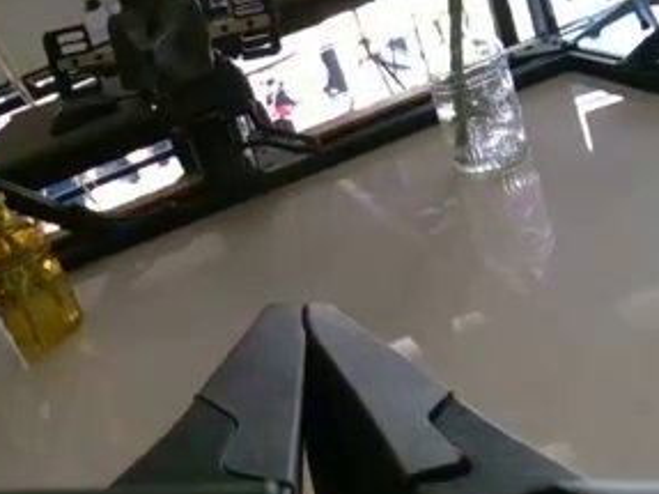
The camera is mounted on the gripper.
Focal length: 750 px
<question>whats closer to the camera the spot at [416, 469] or the spot at [157, 24]</question>
<answer>The spot at [416, 469].</answer>
<question>Please report how much more distance separates the camera from the spot at [173, 210] than from the spot at [343, 334].</question>
<answer>66.5 centimeters.</answer>
<question>Checking: how far is the spot at [177, 283] from my camera right now?</question>
<answer>63.2 centimeters.</answer>
<question>How far does the spot at [102, 24] lie from the point of view of this shot?</question>
<answer>57.0 centimeters.</answer>
